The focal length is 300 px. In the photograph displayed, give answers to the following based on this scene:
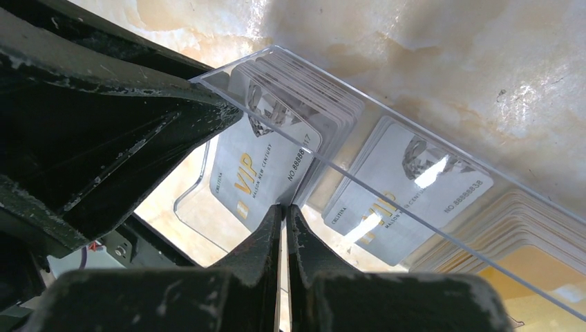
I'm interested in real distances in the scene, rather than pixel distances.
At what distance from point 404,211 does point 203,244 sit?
223 millimetres

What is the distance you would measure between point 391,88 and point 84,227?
0.449 ft

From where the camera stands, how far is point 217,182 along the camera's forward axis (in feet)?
0.572

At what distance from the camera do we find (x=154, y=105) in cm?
9.6

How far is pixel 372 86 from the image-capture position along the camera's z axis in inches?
5.73

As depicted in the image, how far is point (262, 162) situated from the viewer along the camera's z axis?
143 millimetres

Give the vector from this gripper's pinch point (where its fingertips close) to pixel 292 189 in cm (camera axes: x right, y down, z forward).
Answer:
(0.4, -1.1, -0.9)

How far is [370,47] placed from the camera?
0.136 m

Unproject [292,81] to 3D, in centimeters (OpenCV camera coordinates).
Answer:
(0.0, -3.9, 13.4)

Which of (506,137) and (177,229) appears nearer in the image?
(506,137)

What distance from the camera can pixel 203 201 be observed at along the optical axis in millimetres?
266

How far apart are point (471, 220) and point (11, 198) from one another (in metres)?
0.179

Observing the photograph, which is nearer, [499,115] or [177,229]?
[499,115]

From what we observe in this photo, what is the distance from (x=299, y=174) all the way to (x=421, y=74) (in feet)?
0.231

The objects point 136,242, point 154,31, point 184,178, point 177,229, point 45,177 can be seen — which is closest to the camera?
point 45,177

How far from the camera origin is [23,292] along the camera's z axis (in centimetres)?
8.0

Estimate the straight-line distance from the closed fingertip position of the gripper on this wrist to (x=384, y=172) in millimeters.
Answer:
58

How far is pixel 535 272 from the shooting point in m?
0.115

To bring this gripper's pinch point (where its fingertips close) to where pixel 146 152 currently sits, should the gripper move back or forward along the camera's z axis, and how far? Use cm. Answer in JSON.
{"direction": "back", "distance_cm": 4.0}

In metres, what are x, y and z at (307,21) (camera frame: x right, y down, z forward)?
(0.007, -0.070, 0.142)

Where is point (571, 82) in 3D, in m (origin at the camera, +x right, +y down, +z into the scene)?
(0.105, -0.032, 0.111)

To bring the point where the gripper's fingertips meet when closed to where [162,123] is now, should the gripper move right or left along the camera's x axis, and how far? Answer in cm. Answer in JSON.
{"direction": "left", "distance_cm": 4.1}

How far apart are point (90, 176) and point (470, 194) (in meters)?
0.159

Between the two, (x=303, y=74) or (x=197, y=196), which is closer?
(x=303, y=74)

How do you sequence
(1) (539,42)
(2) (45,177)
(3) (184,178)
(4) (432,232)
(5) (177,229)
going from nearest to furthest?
(2) (45,177) < (1) (539,42) < (4) (432,232) < (3) (184,178) < (5) (177,229)

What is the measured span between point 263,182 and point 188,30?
0.340ft

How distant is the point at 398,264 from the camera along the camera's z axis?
7.80 inches
